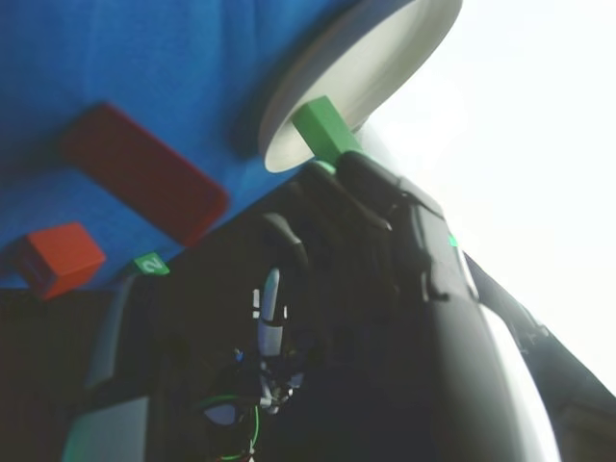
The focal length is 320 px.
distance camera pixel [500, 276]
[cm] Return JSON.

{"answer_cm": 62.1}

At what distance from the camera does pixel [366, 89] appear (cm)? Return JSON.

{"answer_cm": 33.8}

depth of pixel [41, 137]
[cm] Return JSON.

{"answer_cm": 11.7}

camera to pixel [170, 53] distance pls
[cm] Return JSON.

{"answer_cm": 12.4}

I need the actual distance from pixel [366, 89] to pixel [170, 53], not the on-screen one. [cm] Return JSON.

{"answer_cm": 25.4}

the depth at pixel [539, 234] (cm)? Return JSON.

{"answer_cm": 51.6}

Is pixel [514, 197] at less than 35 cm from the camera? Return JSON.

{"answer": false}

